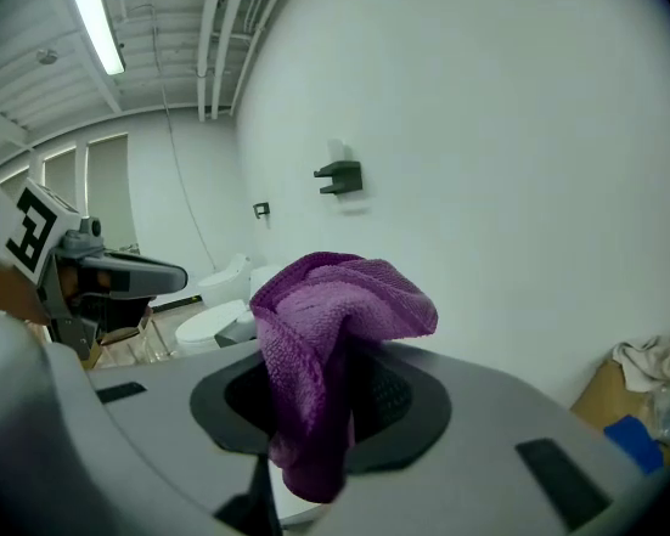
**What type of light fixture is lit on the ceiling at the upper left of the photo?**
A long fluorescent-style tube light

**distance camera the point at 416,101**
339 mm

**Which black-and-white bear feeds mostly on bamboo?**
The giant panda

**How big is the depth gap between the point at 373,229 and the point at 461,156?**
291 mm

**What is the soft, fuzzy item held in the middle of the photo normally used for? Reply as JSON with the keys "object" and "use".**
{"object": "purple cloth", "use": "wiping and cleaning surfaces"}

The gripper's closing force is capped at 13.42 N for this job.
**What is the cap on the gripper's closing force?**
13.42 N

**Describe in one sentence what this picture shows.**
A gripper holds a purple cloth in a white-walled room with toilets in the background, while another gripper with a black-and-white marker is visible at the left.

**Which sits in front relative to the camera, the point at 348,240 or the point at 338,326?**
The point at 338,326

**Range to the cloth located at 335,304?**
87 mm

